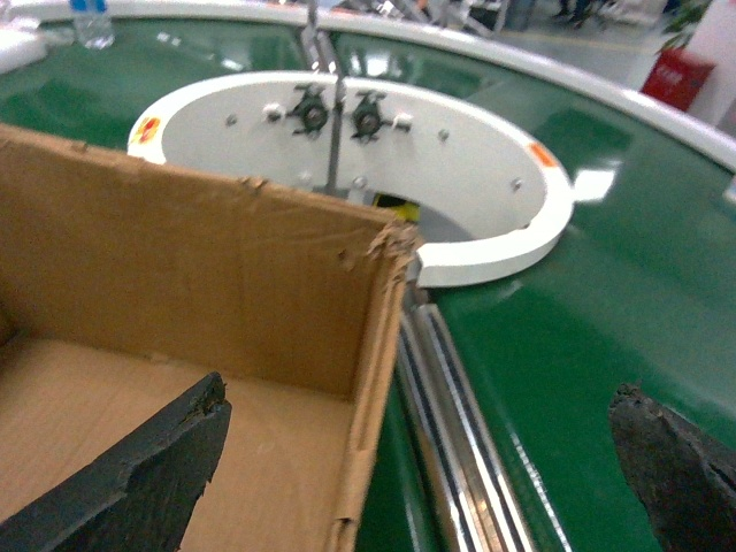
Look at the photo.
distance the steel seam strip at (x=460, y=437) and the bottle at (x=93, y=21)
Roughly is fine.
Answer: Straight line: 42 inches.
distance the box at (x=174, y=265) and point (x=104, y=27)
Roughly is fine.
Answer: Straight line: 35 inches.
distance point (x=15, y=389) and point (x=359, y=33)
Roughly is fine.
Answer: Straight line: 47 inches.
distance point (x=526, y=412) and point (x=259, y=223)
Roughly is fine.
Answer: Straight line: 12 inches.
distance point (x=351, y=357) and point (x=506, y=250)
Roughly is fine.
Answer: Straight line: 12 inches.
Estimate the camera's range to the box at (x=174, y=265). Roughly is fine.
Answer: Depth: 12 inches.
